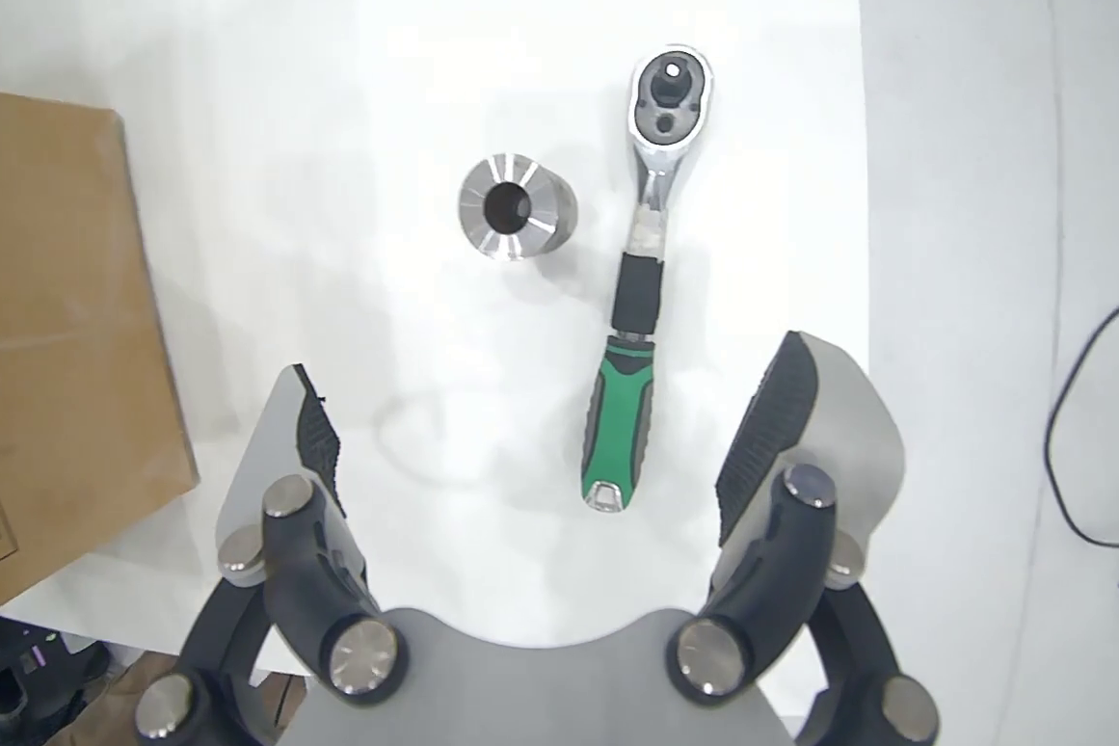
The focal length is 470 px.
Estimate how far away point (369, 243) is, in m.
0.244
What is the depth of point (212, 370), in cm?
28.0
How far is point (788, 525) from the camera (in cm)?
7.0
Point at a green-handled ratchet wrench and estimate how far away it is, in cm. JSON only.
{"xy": [669, 101], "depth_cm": 18.1}
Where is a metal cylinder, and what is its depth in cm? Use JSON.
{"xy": [515, 207], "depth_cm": 18.5}
